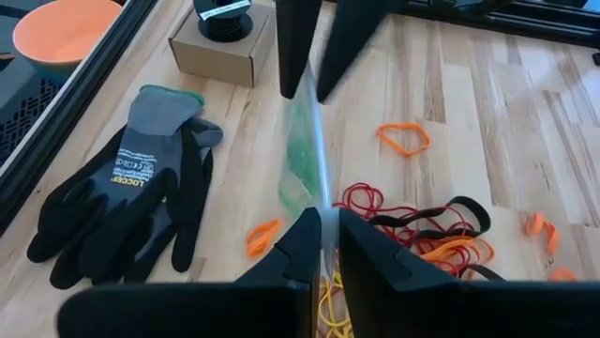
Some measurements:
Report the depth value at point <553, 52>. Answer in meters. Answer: That's 0.488 m.
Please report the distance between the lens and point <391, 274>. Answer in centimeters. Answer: It's 6.1 cm away.
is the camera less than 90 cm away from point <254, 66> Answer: yes
